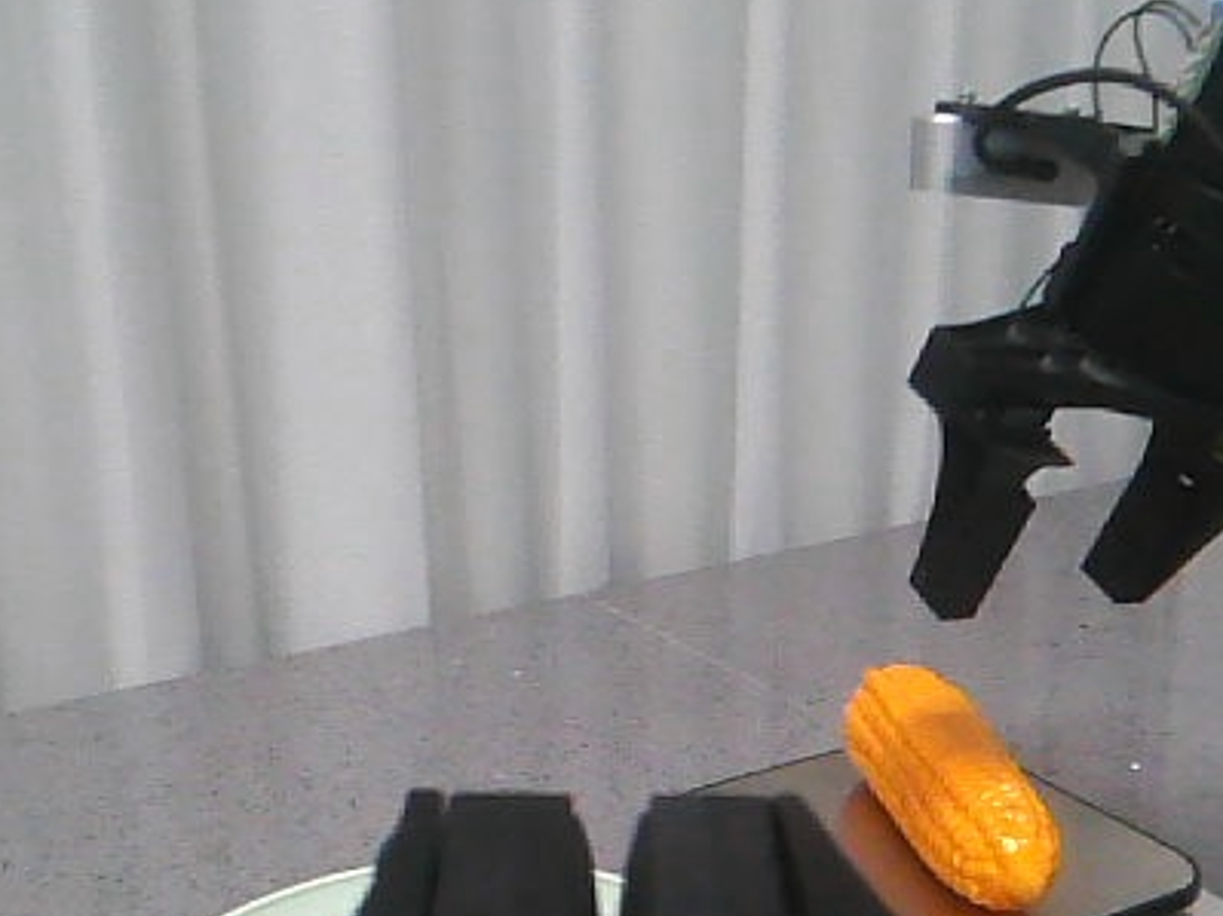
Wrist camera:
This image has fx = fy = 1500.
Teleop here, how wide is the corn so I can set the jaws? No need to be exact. 43 millimeters
